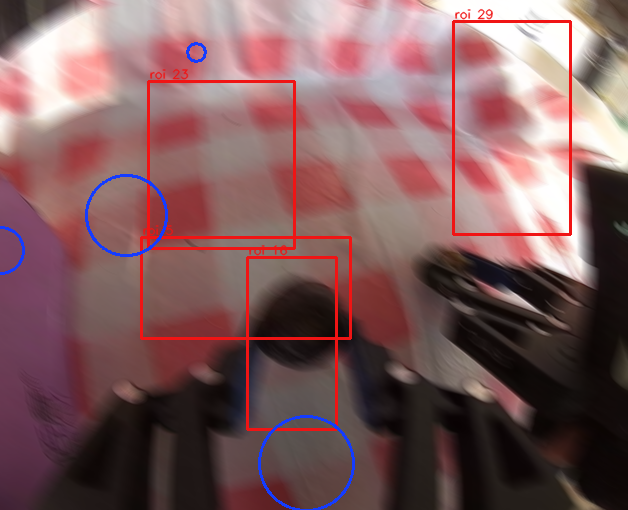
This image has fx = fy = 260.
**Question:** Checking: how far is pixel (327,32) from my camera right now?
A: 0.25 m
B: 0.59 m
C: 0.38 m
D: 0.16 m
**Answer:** A

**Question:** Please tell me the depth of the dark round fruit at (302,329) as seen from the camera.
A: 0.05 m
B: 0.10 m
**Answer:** B

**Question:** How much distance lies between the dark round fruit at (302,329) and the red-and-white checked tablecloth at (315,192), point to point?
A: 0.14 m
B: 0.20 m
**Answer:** A

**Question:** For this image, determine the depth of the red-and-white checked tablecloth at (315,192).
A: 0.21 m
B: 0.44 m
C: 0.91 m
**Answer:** A

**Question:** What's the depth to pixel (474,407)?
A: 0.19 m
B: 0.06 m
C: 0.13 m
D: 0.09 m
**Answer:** B

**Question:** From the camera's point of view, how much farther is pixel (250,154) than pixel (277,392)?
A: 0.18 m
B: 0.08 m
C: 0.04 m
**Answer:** B

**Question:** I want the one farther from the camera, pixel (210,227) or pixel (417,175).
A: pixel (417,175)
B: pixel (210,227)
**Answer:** A

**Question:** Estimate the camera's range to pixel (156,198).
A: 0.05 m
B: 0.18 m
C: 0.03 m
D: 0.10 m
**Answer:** B

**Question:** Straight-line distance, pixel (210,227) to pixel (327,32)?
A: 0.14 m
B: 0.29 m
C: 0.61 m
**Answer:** B

